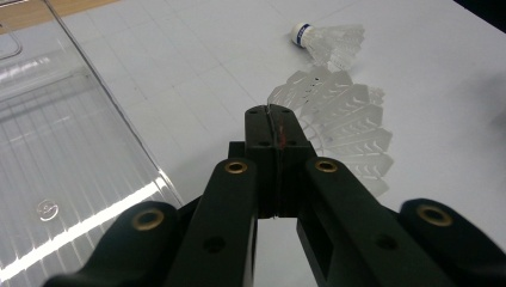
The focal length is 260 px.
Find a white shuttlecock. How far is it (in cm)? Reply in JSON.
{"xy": [331, 43], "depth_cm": 26.5}
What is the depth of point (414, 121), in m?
0.288
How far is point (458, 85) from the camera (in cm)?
32.3
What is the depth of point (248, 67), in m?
0.295
